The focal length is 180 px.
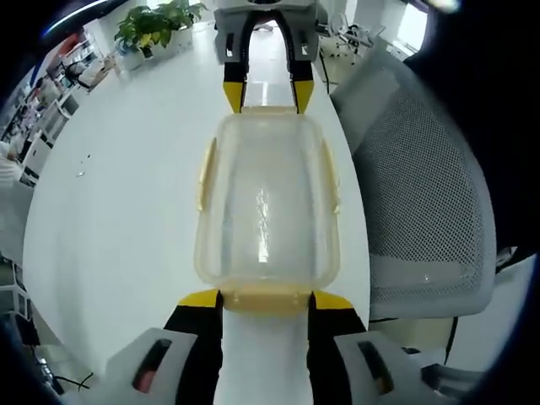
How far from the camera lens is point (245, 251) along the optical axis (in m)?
0.173

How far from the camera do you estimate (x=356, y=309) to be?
182 mm

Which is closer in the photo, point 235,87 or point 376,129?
point 235,87

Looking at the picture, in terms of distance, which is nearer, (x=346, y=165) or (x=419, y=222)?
(x=419, y=222)

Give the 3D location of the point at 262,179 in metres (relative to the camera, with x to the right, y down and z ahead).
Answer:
(-0.004, -0.032, 0.195)

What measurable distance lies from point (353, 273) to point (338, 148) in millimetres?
195

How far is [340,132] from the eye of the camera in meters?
0.282

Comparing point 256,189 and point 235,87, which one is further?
point 256,189

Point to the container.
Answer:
(267, 203)

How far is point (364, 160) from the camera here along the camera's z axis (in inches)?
11.06

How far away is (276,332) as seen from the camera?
0.571 feet

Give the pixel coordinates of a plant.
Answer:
[156,21]

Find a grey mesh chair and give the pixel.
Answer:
[425,194]

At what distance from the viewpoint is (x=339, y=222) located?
22.4 cm

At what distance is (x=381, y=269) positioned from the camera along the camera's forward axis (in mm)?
207

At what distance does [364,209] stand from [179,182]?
0.288 m

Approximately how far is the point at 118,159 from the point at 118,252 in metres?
0.191

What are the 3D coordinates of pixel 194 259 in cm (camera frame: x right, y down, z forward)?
(-8.6, 6.0, 19.4)

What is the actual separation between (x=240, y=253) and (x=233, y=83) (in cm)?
17.1

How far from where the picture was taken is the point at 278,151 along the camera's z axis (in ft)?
0.664
